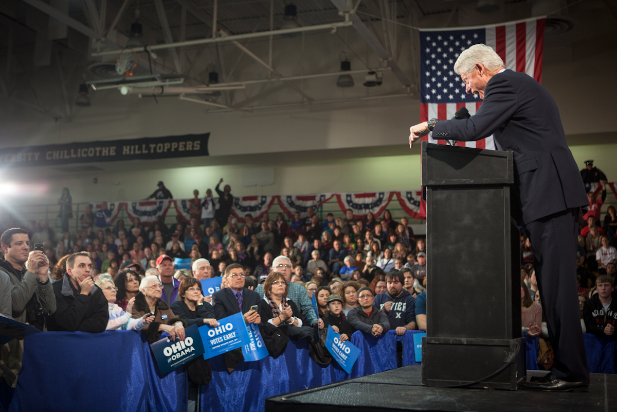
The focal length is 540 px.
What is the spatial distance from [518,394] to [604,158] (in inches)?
587

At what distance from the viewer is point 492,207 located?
229cm

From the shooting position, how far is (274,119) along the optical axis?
16.9 metres

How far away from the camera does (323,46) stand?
53.4 feet

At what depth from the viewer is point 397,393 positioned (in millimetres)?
2107

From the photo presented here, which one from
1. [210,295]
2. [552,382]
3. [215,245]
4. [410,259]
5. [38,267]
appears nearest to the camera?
[552,382]

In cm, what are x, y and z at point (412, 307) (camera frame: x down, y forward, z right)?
(119, 638, 122)

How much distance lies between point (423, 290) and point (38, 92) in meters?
16.6

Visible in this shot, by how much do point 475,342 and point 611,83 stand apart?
13.7 m

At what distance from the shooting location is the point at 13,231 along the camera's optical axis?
474cm

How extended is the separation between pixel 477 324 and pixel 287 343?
145 inches

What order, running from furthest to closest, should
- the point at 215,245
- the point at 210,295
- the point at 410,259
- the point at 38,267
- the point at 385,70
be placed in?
the point at 385,70 > the point at 215,245 > the point at 410,259 > the point at 210,295 > the point at 38,267

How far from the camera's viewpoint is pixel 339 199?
1512 cm

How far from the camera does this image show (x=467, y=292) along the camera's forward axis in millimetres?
2281

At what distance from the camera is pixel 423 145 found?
234cm

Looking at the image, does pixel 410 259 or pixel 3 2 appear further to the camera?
pixel 3 2

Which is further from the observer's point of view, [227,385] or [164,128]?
[164,128]

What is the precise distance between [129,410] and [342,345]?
228cm

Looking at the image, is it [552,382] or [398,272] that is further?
[398,272]

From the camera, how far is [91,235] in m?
15.5

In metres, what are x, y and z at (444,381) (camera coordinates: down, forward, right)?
(0.73, 2.26, 0.57)

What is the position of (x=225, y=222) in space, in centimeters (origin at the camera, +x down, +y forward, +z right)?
(46, 1533, -234)

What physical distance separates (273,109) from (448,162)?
14964mm
